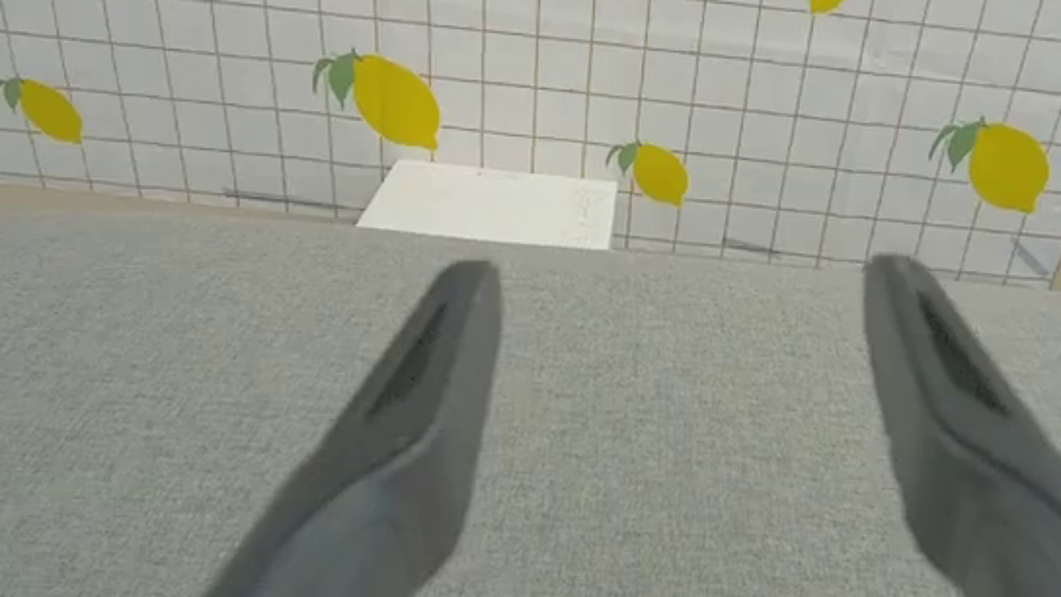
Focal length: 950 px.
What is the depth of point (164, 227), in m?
0.427
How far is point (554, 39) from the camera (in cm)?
87.3
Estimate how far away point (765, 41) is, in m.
0.868
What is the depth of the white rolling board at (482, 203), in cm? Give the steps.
Real size ~ 22.4 cm
Opposite edges: (376, 193), (613, 217)
Apparent size = sqrt((613 - 376)**2 + (217 - 193)**2) = 238 px
Distance = focal length * real size / apparent size = 950 * 22.4 / 238 = 89.4 cm
